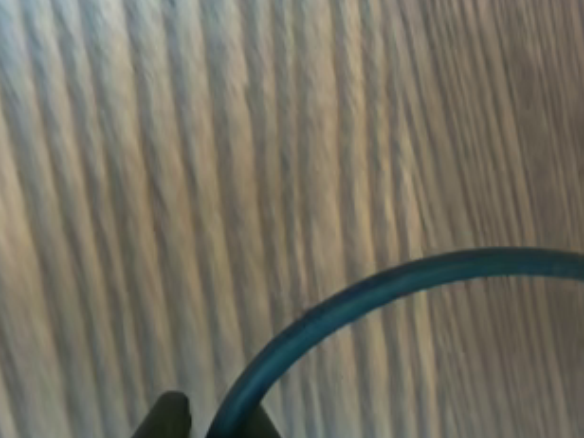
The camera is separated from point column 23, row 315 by 12 centimeters.
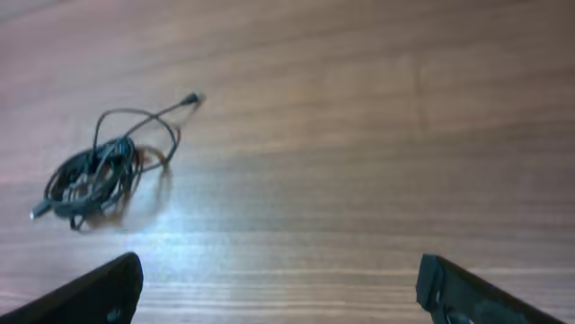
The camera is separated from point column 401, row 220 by 25 centimeters.
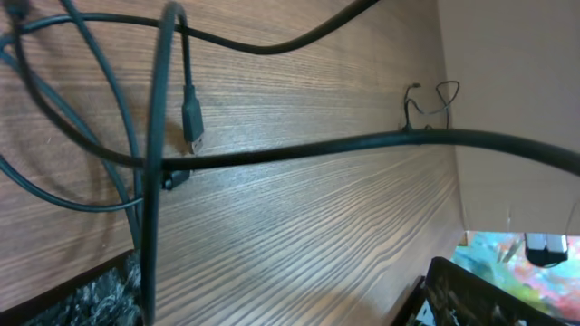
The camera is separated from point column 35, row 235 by 14 centimeters.
